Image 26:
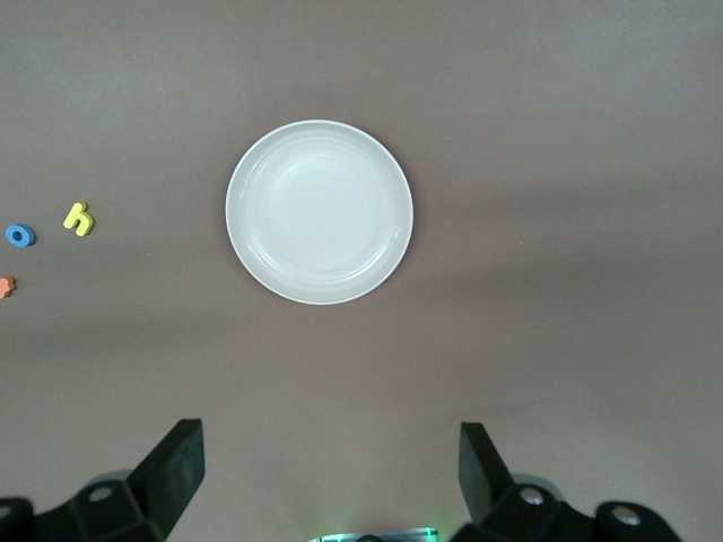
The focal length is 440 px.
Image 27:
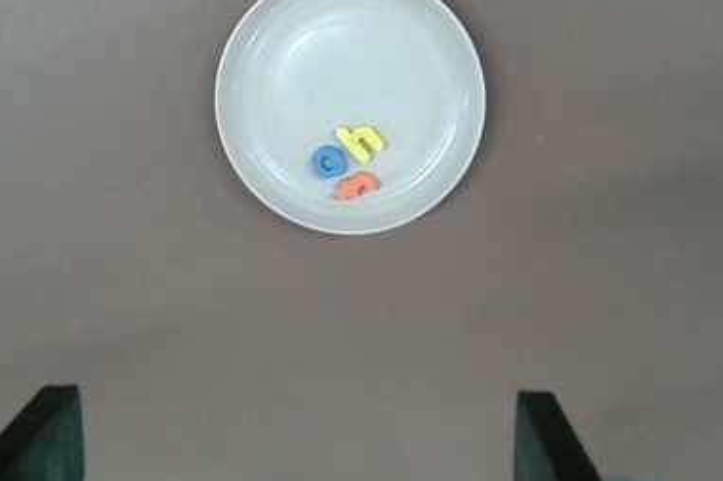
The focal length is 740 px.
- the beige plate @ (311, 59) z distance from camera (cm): 55.6
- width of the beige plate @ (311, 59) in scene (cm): 19.9
